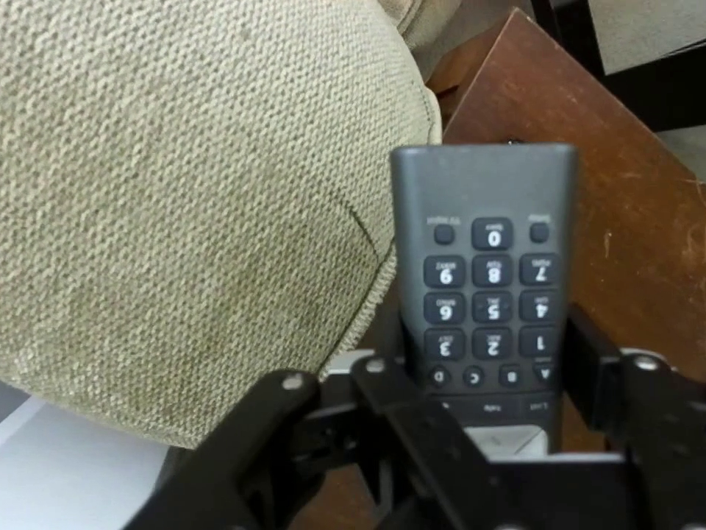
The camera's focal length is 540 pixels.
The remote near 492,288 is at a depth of 6 in.
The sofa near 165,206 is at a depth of 8 in.
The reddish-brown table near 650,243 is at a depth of 17 in.
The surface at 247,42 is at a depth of 8 in.
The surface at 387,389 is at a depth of 5 in.
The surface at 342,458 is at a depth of 5 in.
